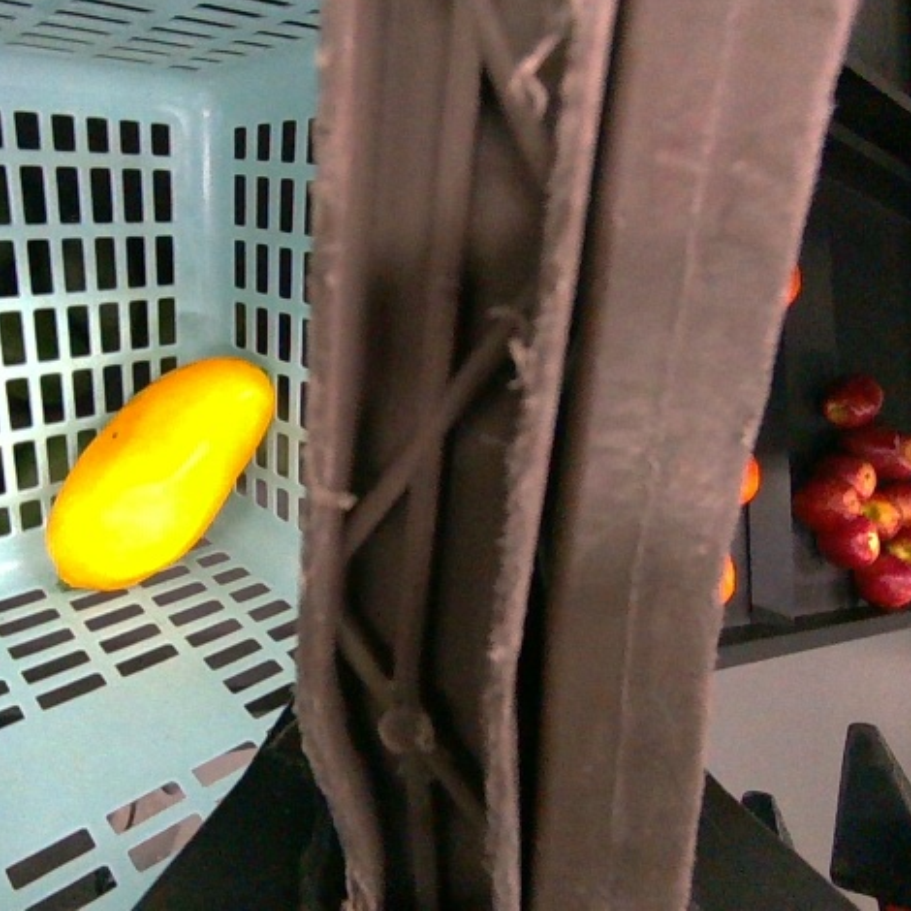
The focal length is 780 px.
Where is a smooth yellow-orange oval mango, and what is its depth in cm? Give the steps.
Location: (161, 468)
Edge pixels: (80, 588), (233, 358)
Size in pixels = √((233 − 80)² + (588 − 358)²) = 276 px
Physical size ≈ 10.8 cm
Depth = focal length × physical size / size in pixels = 780 × 10.8 / 276 = 30.5 cm
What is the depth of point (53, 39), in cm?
24.4
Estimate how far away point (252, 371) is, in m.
0.312
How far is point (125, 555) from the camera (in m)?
0.292
